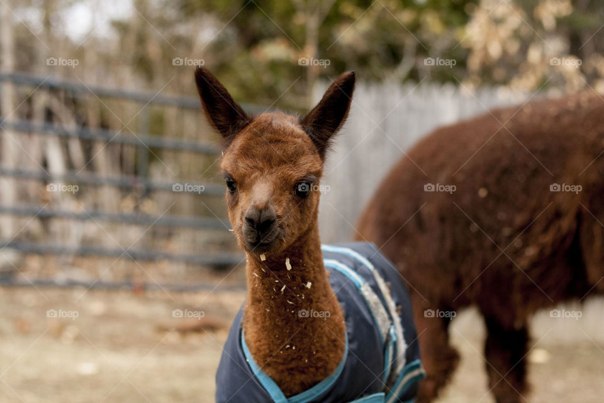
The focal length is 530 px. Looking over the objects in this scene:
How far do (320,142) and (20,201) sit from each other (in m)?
6.64

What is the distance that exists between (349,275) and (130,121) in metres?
6.65

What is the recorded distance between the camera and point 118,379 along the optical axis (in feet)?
15.1

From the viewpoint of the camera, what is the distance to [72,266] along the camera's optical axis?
7664 mm

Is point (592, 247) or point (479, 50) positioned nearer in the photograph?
point (592, 247)

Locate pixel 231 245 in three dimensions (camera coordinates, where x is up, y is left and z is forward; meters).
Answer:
(-0.78, 1.26, 9.52)

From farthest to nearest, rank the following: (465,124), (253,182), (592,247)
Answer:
1. (465,124)
2. (592,247)
3. (253,182)

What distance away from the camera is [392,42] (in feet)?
36.9

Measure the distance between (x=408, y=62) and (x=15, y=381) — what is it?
29.3 feet

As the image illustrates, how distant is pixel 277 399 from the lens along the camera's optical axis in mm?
2254

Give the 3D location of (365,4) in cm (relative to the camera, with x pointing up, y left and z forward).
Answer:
(393, -127, 1066)

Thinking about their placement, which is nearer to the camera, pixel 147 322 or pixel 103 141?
pixel 147 322

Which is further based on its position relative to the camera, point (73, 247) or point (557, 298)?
point (73, 247)

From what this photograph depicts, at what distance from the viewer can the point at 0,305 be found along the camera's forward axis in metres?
6.13

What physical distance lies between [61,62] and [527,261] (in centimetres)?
580

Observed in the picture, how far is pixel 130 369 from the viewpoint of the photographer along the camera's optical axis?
4.85 meters

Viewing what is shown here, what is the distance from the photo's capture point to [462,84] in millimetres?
8320

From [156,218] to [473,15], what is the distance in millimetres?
7128

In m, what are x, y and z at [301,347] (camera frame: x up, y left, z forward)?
(-0.63, 0.00, 2.31)

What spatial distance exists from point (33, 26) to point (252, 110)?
3699 mm

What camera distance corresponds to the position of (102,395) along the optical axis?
4250 millimetres

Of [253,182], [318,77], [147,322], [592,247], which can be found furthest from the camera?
[318,77]

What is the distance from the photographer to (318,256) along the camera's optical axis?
2518 millimetres
